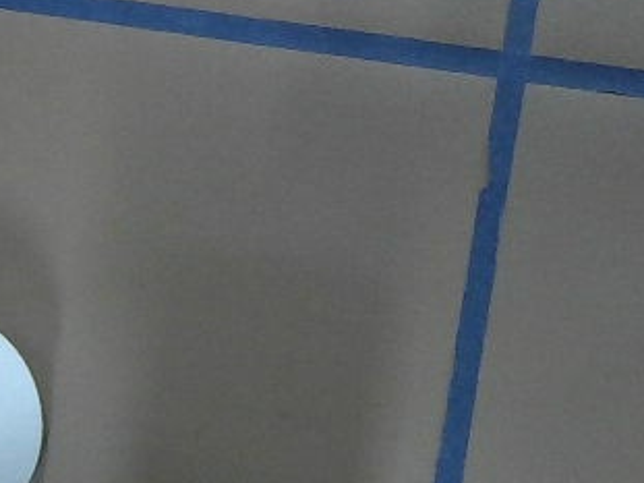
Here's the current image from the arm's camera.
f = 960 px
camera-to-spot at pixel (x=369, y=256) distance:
34.9 cm
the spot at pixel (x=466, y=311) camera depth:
34.5 cm
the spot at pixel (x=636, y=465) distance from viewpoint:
33.7 cm
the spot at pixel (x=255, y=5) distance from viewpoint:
35.4 cm
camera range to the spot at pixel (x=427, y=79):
34.5 cm
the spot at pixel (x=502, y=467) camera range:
34.3 cm
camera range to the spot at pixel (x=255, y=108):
35.4 cm
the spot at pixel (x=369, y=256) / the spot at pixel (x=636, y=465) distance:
11.8 cm
